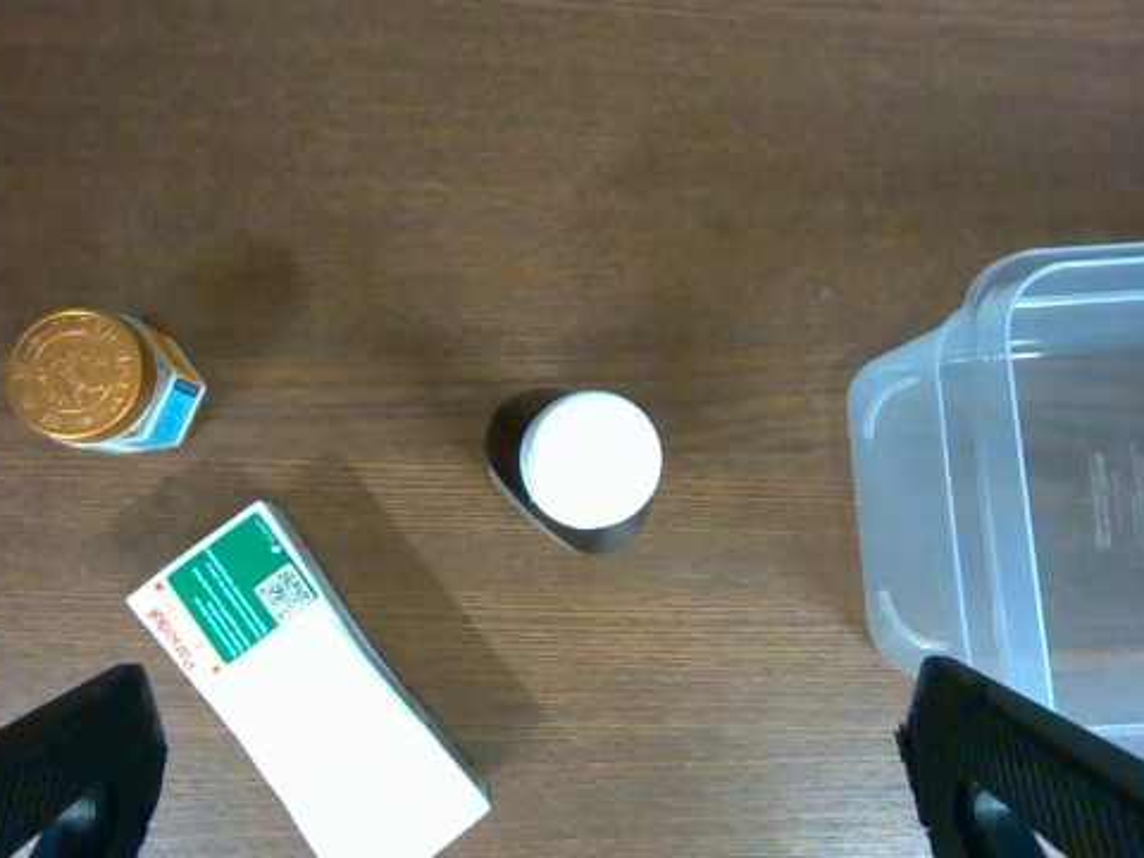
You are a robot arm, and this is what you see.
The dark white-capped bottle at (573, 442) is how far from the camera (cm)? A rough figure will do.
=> about 16 centimeters
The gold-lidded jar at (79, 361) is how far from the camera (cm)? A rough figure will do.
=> about 22 centimeters
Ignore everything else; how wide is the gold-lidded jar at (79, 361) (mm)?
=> about 39 millimeters
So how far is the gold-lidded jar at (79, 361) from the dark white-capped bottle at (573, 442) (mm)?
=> about 152 millimeters
